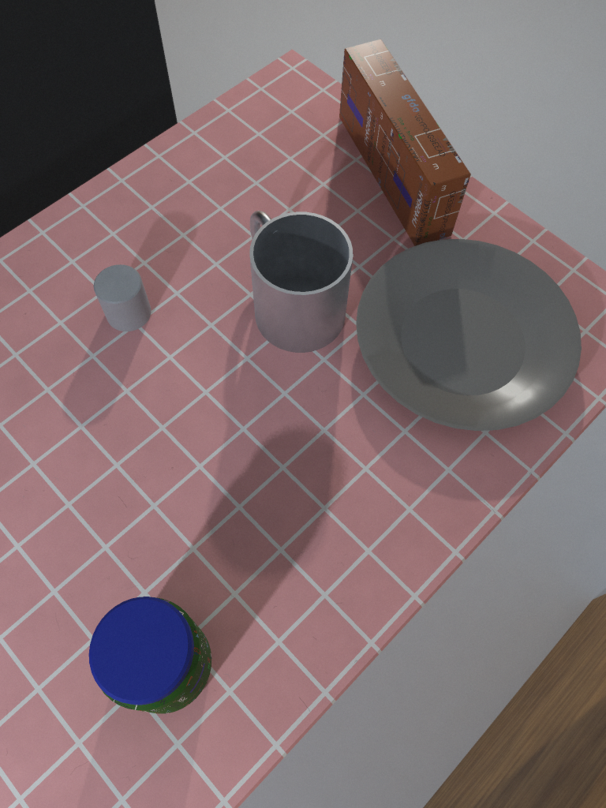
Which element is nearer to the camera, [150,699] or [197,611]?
[150,699]

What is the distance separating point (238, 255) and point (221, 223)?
0.142ft

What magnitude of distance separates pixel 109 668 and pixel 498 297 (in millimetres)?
461

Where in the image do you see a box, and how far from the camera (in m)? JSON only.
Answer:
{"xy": [402, 143], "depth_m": 0.629}

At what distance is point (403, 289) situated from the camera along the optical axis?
0.644m

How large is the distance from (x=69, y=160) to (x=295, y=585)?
0.814 m

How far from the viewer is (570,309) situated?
62.1 cm

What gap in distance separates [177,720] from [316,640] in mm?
114

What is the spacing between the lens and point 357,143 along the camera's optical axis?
28.79 inches

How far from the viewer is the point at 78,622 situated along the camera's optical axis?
1.708ft

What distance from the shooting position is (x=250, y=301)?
0.649 metres

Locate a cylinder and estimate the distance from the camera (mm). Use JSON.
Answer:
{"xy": [122, 297], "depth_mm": 592}

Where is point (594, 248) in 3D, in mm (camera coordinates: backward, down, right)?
(-1505, -339, 638)

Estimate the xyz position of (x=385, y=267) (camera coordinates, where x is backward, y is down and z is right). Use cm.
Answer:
(-63.8, -12.7, 7.6)

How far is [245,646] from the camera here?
0.515 meters

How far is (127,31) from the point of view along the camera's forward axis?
0.977 metres

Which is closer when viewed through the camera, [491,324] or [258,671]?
[258,671]

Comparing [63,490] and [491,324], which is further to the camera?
[491,324]

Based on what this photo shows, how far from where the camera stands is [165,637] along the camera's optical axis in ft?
1.387
